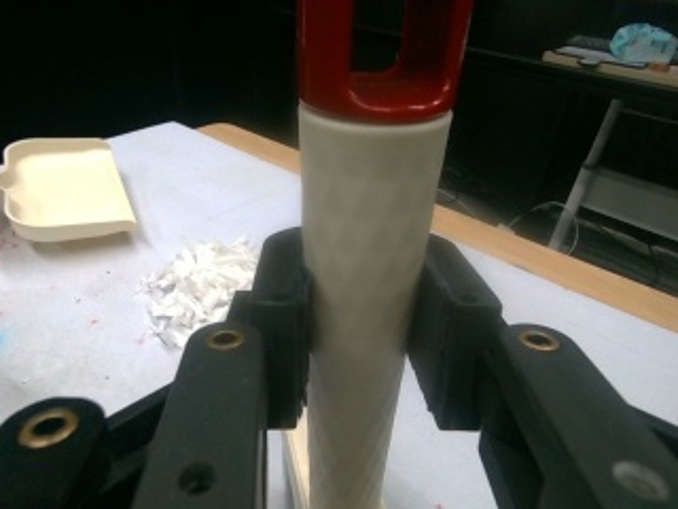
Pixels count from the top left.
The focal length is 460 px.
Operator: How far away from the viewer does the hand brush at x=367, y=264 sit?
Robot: Roughly 80 mm
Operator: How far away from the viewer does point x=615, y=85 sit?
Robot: Roughly 968 mm
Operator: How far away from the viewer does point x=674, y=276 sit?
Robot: Roughly 1680 mm
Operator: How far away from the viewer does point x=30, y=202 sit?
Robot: Roughly 431 mm
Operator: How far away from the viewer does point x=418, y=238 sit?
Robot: Roughly 82 mm
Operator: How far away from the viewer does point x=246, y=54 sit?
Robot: Roughly 1548 mm
